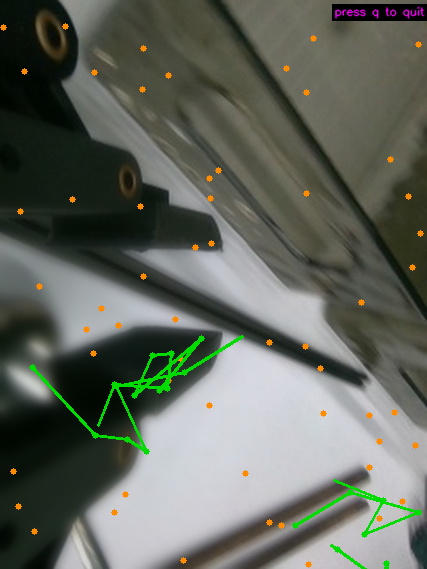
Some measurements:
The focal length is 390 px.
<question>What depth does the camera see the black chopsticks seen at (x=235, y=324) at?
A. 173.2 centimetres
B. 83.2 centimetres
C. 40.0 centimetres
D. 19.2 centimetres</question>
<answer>D.</answer>
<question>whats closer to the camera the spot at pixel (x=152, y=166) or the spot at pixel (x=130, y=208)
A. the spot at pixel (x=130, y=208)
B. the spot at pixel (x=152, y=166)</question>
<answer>A.</answer>
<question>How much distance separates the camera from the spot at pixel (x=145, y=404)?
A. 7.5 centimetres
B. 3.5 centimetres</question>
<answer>A.</answer>
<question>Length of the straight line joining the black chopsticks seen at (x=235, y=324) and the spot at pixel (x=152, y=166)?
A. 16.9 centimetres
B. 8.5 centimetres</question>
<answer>B.</answer>
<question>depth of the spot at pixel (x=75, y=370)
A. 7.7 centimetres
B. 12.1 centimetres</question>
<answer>A.</answer>
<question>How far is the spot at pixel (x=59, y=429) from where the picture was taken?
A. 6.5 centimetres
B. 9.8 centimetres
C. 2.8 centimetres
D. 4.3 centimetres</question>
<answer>A.</answer>
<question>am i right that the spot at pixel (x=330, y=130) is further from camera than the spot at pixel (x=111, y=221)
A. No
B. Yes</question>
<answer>B.</answer>
